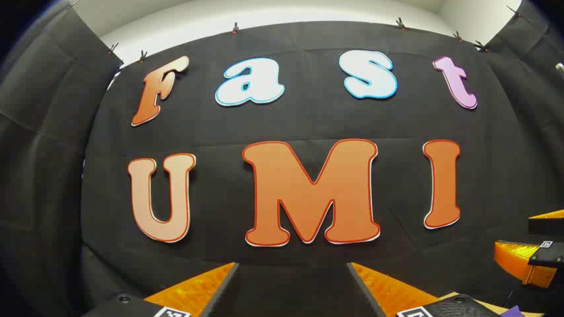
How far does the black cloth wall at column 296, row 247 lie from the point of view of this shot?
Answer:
Approximately 0.549 m.
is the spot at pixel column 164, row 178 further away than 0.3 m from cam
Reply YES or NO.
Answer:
YES
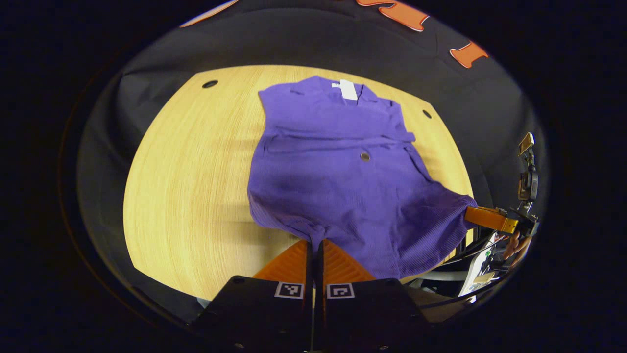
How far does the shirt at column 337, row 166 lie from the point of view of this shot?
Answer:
Approximately 0.312 m.
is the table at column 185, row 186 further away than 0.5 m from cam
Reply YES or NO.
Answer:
NO
